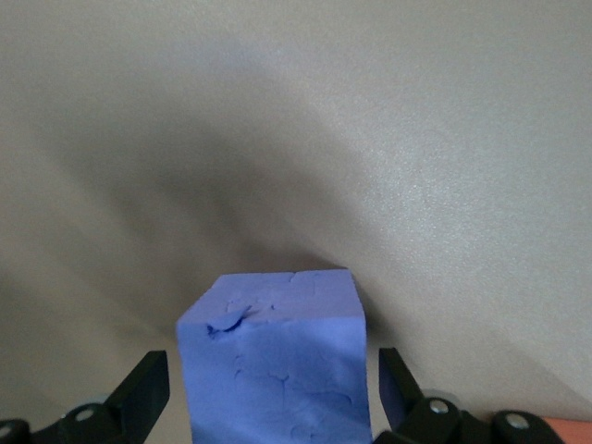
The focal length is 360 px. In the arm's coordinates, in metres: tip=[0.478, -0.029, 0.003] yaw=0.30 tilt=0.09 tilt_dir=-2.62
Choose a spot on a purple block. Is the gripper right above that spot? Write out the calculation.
Purple block: at (272, 342)
Where the gripper would land: (274, 353)
Error right in the image ≈ 0.007 m
Error up in the image ≈ 0.028 m
Image right, in the arm's axes = (cos(yaw), sin(yaw)) = (cos(0.30), sin(0.30)) = (0.955, 0.296)
Image up, in the arm's axes = (-sin(yaw), cos(yaw)) = (-0.296, 0.955)
Move = error right × image right + error up × image up = 0.007 × (0.955, 0.296) + 0.028 × (-0.296, 0.955) = (-0.002, 0.029) m
New position = tip + move = (0.478, -0.029) + (-0.002, 0.029) = (0.476, 0.000) m
Length of the move = √((-0.002)² + 0.029²) = 0.029 m
Lined up (within 0.02 m)? 0.029 ≥ 0.02, so no
